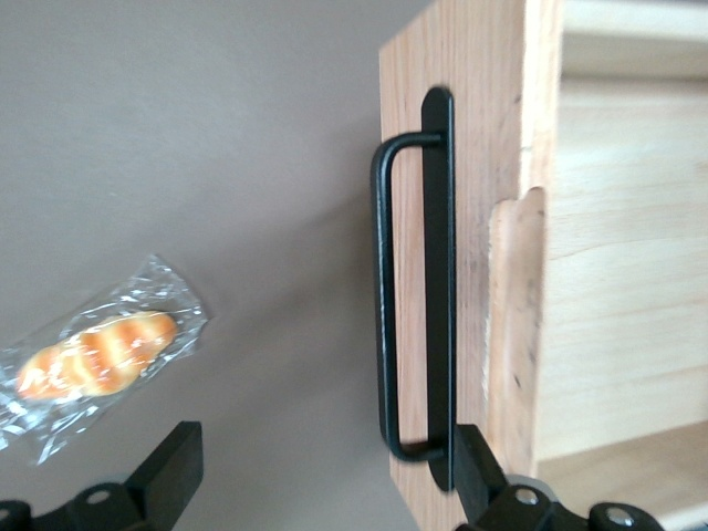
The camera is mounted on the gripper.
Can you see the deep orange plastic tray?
No.
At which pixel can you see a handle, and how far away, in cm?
(386, 301), 19.8 cm
